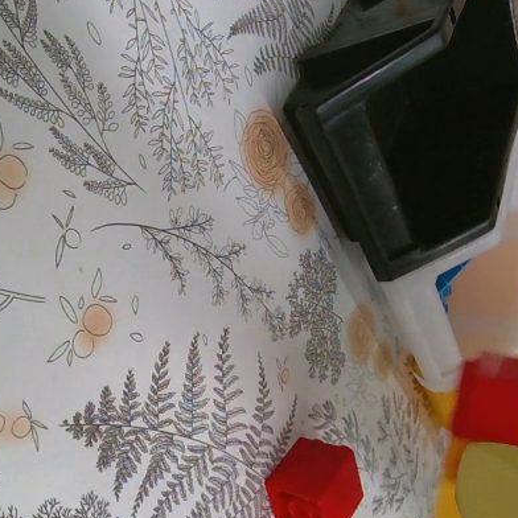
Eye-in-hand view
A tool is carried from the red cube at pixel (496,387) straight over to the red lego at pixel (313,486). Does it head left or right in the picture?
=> Left.
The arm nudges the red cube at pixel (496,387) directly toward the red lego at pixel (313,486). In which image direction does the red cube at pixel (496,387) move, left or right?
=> Left.
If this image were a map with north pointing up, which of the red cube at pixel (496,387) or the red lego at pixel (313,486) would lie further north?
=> The red cube.
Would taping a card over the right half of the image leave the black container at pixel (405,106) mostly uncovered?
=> No.
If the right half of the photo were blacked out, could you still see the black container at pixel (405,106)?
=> No.
